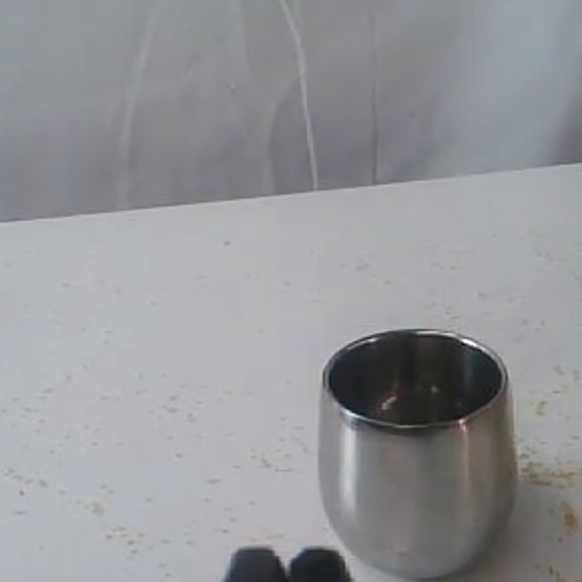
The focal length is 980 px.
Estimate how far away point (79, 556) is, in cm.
39.4
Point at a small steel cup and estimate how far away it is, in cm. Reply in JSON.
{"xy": [416, 444], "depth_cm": 33.2}
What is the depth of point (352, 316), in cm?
55.2
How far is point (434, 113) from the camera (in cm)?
77.1
